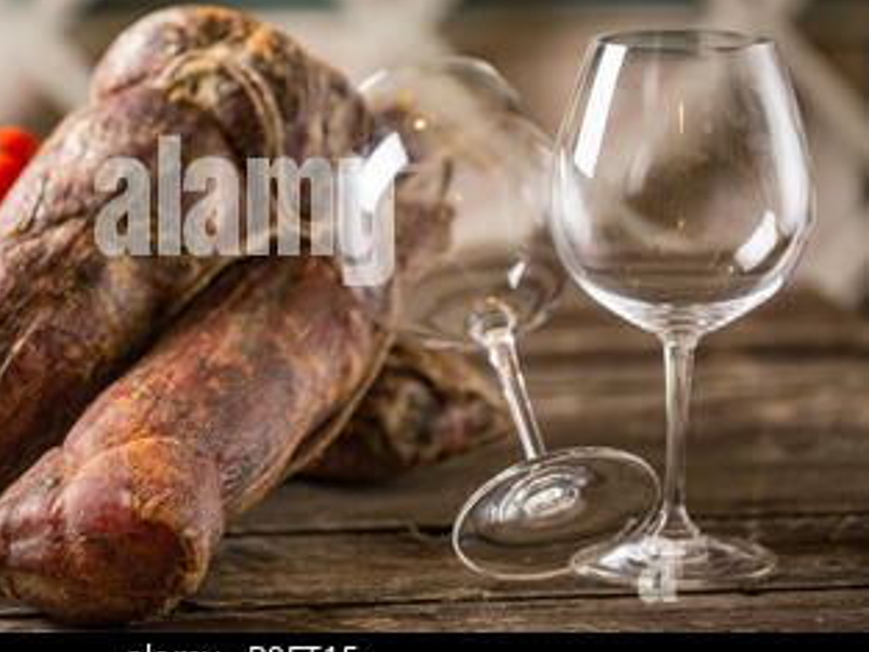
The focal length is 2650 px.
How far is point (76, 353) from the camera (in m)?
1.023
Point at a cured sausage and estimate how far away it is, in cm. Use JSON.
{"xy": [6, 314], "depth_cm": 101.7}
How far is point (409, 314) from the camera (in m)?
1.066
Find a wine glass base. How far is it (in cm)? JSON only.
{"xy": [676, 564], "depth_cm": 99.9}
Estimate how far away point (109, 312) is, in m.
1.034
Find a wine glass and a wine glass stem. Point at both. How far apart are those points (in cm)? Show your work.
Wine glass: pixel (681, 237), depth ≈ 95.7 cm
Wine glass stem: pixel (676, 442), depth ≈ 99.9 cm
Difference across the image ≈ 7.8 cm
Depth difference = 99.9 - 95.7 = 4.2 cm
Distance = √(difference across the image² + depth difference²) = √(7.8² + 4.2²) = 8.9 cm
